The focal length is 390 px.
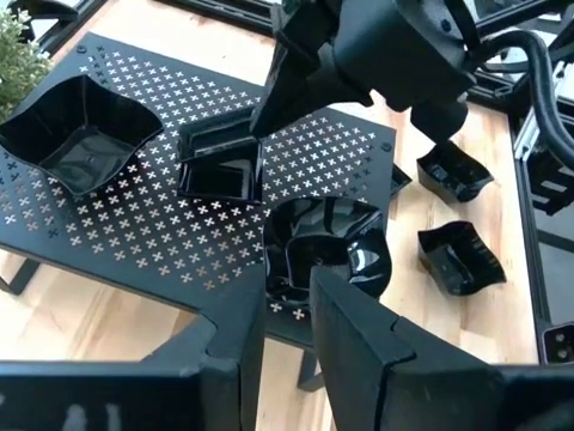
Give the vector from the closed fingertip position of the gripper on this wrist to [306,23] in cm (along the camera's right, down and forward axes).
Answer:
(0.9, -12.5, 10.3)

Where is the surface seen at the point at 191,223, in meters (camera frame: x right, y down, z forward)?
(-0.070, 0.006, 0.282)

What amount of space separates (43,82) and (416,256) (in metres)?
0.447

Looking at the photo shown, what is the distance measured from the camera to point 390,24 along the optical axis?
0.162 m

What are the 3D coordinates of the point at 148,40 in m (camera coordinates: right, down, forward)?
(-0.225, -0.284, 0.613)

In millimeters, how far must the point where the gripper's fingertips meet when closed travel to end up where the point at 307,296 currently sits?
160

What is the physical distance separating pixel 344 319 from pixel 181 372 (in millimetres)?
49

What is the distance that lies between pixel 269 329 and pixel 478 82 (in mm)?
659

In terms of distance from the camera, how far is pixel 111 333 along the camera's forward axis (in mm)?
366

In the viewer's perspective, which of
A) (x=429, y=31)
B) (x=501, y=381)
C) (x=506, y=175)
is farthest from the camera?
(x=506, y=175)

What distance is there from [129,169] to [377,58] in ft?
0.670

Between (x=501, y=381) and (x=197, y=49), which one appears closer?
(x=501, y=381)

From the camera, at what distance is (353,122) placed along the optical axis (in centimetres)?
37.8

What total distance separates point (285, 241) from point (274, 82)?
104mm

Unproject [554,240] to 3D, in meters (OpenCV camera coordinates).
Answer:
(1.229, 0.114, 1.867)

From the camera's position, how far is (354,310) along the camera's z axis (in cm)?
7.9

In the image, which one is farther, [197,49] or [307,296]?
[197,49]

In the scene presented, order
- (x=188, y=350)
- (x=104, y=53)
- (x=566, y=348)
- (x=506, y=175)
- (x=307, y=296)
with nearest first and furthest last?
(x=188, y=350)
(x=307, y=296)
(x=104, y=53)
(x=566, y=348)
(x=506, y=175)

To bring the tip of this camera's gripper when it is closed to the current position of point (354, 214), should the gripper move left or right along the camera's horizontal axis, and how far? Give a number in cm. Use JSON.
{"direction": "right", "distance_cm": 4.7}

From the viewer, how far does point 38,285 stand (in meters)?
0.373

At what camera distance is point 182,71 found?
0.365 meters

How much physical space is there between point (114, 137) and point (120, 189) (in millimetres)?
49

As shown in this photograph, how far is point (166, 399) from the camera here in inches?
1.34

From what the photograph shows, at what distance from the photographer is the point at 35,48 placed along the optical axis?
1.200 feet

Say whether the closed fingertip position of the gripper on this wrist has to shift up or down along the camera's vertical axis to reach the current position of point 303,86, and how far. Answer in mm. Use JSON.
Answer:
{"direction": "up", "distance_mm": 101}

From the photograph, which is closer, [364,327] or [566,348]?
[364,327]

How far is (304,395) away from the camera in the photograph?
0.379 m
